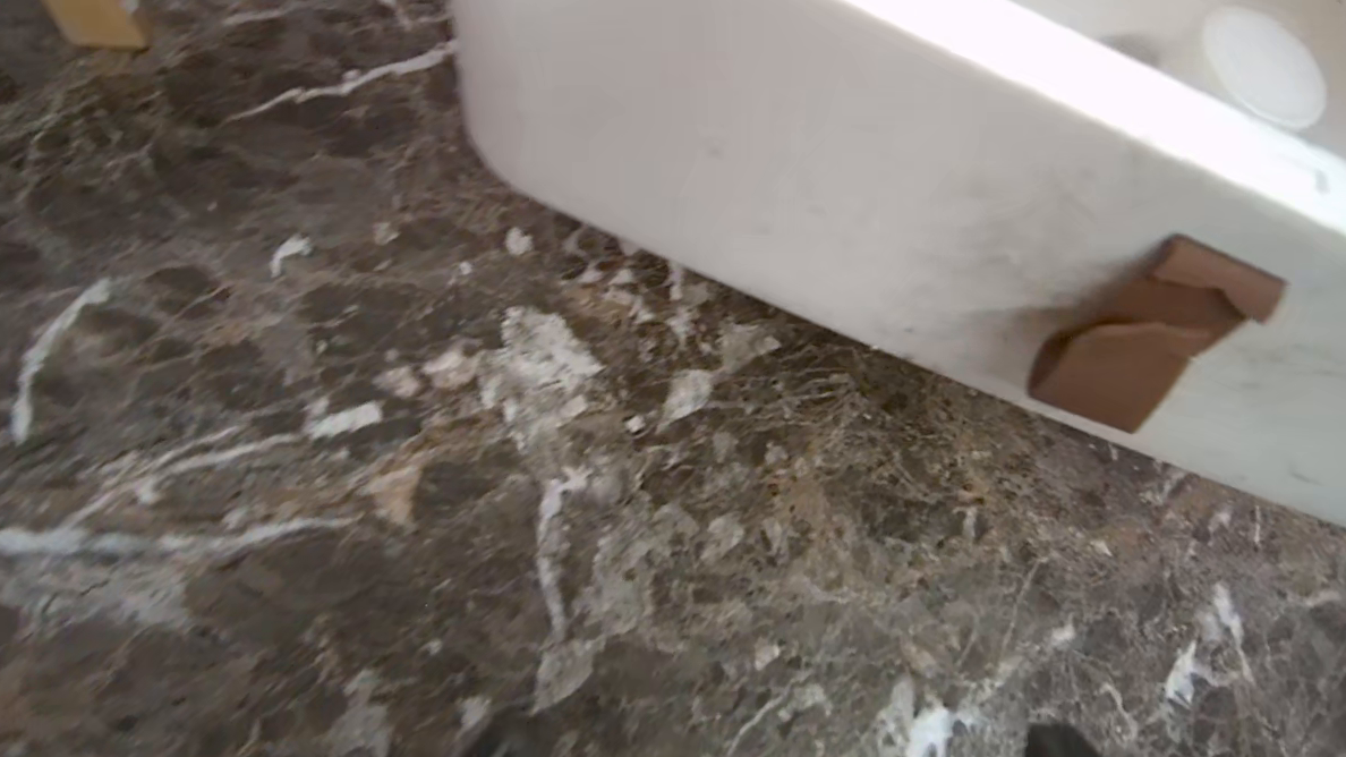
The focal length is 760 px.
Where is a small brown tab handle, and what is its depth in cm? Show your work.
Position in the image: (1112, 364)
Edges: (1063, 410), (1237, 260)
Span in the image = √((1237 - 1063)² + (410 - 260)²) = 230 px
Real span ≈ 3.6 cm
Distance from the camera = focal length · real span / span in the image = 760 · 3.6 / 230 = 11.9 cm
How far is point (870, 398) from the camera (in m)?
0.246
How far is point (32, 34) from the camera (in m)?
0.220
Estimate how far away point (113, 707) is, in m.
0.164
